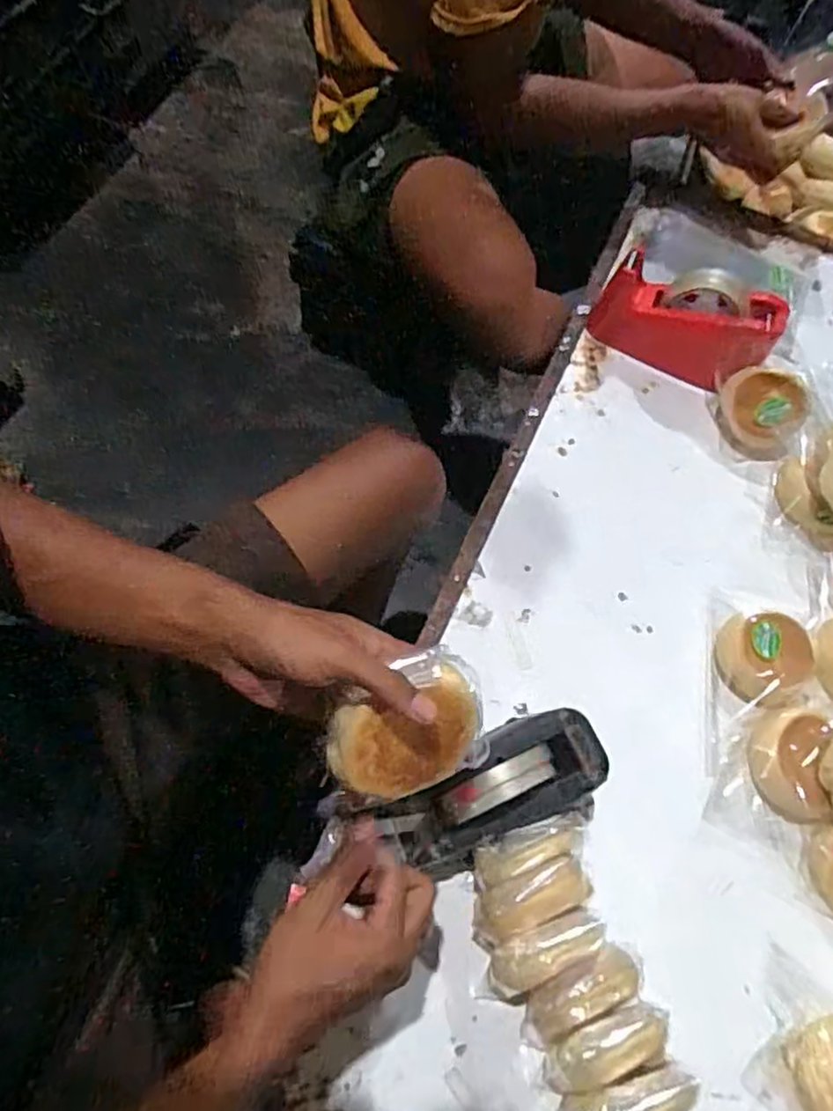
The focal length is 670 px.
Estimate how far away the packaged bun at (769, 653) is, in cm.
67.3
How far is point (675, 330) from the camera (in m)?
0.77
